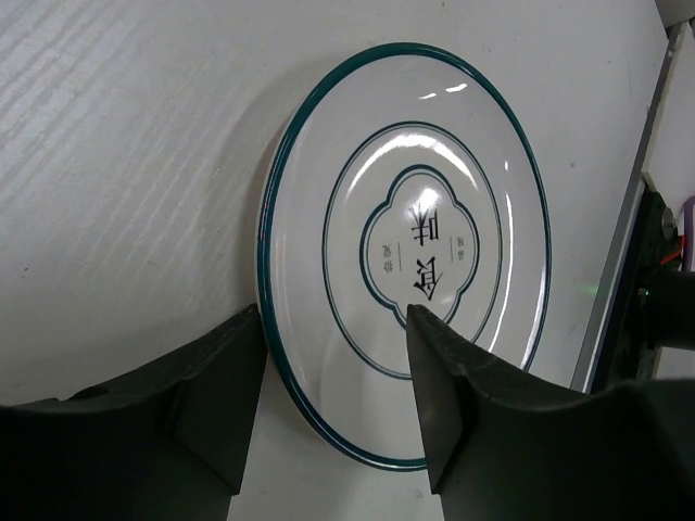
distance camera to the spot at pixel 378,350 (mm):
177
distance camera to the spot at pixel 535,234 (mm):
244
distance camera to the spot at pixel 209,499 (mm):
89
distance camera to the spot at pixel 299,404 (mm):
148
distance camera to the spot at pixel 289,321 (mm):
148
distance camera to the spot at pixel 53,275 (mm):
111
